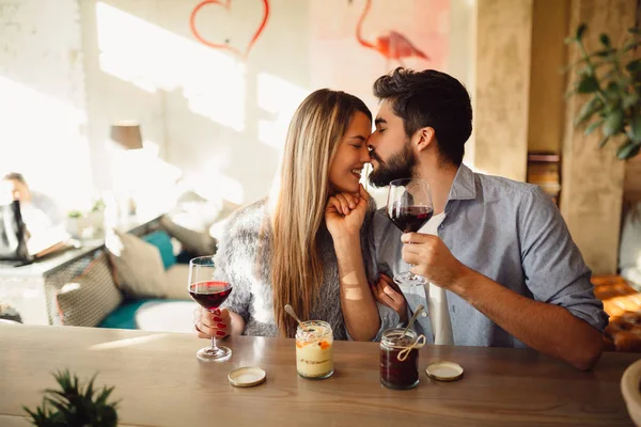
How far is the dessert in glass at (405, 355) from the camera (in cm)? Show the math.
Edges: (402, 328), (402, 389)
Real span: about 12.7 cm
Apparent span = 389 - 328 = 61 px
Focal length: about 530 px
Distance = focal length * real span / apparent span = 530 * 12.7 / 61 = 110.3 cm
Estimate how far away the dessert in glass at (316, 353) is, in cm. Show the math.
Edges: (313, 320), (314, 379)
Real span: about 12.8 cm
Apparent span = sqrt((314 - 313)^2 + (379 - 320)^2) = 59 px
Distance = focal length * real span / apparent span = 530 * 12.8 / 59 = 115.0 cm
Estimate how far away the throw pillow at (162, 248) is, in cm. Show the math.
Edges: (150, 232), (174, 264)
Real span: about 29.4 cm
Apparent span = sqrt((174 - 150)^2 + (264 - 232)^2) = 40 px
Distance = focal length * real span / apparent span = 530 * 29.4 / 40 = 389.6 cm
